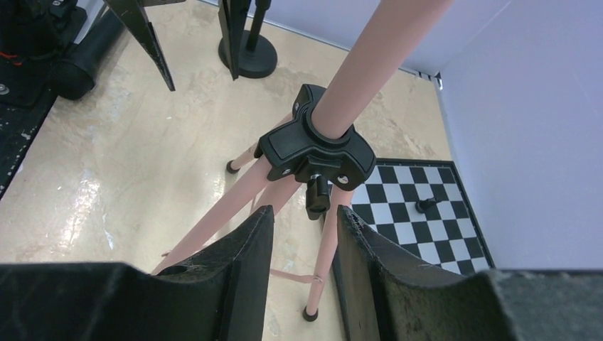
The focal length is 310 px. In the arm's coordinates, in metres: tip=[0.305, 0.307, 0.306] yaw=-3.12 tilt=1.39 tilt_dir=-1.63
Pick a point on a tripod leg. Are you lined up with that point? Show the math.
Tripod leg: pixel (247, 186)
Spot straight below the gripper: (215, 312)
Gap right in the picture ≈ -0.025 m, after correcting for the viewing angle (in raw pixels, the point is right of the landing spot)
Gap up in the picture ≈ 0.029 m
Picture right, in the arm's axes = (cos(yaw), sin(yaw)) = (cos(-3.12), sin(-3.12)) = (-1.000, -0.022)
Picture up, in the arm's axes = (-sin(yaw), cos(yaw)) = (0.022, -1.000)
Move = gap right · picture right + gap up · picture up = -0.025 · (-1.000, -0.022) + 0.029 · (0.022, -1.000) = (0.026, -0.028) m
Goal = tip + move = (0.305, 0.307) + (0.026, -0.028) = (0.331, 0.279) m
Length of the move = √(0.026² + (-0.028)²) = 0.038 m
Lined up (within 0.02 m)? 0.038 ≥ 0.02, so no
